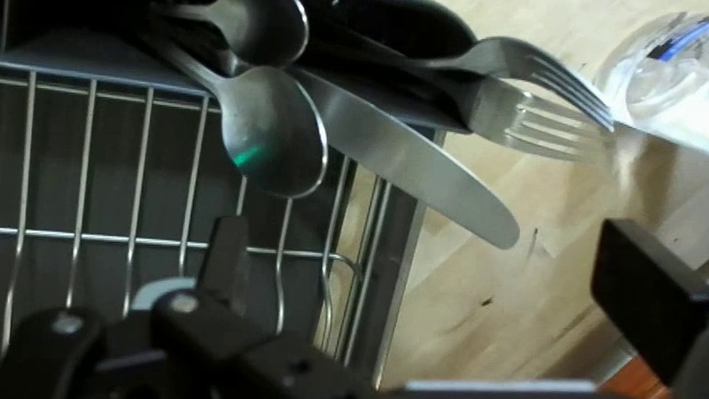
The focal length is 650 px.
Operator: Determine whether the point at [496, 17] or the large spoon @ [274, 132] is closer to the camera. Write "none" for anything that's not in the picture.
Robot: The large spoon @ [274, 132].
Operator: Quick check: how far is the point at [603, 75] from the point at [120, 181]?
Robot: 34.8 cm.
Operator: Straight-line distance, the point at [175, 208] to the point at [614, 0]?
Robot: 33.9 cm.
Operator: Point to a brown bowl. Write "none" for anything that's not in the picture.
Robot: none
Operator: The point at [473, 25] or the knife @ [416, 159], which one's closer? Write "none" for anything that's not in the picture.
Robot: The knife @ [416, 159].
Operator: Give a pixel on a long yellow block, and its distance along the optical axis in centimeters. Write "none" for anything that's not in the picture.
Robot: none
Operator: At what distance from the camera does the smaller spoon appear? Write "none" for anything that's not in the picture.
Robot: 23.2 cm.
